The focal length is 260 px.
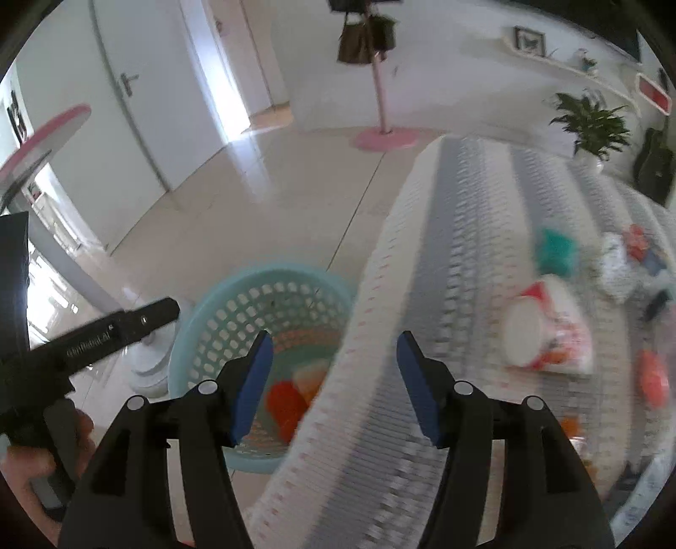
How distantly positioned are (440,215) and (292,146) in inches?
59.66

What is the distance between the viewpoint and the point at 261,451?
0.817 ft

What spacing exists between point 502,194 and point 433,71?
1.342 metres

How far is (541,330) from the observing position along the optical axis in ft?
0.393

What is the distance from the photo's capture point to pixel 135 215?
136.9 centimetres

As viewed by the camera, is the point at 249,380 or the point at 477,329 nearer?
the point at 249,380

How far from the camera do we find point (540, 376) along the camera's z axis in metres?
0.141

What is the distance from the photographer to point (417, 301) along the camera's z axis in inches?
8.14

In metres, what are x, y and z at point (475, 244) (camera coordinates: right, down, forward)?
(0.137, -0.030, 0.233)

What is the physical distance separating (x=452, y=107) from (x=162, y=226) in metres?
1.828

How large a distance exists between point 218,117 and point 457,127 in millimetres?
1856

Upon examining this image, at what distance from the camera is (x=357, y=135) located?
140.7 cm

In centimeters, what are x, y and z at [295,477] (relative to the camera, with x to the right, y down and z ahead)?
(-2.9, 13.8, 13.5)

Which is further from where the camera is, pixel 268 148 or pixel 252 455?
pixel 268 148

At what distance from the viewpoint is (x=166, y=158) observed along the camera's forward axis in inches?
56.21

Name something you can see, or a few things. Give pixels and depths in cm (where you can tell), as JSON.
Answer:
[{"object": "red-and-white cup", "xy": [545, 334], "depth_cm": 11.8}, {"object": "pink coat stand", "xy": [387, 137], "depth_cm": 127.8}, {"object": "striped grey-and-white rug", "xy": [465, 237], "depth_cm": 24.1}, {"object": "plant", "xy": [592, 123]}]

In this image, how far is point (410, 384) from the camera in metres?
0.092

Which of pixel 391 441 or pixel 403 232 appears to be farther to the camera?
pixel 403 232
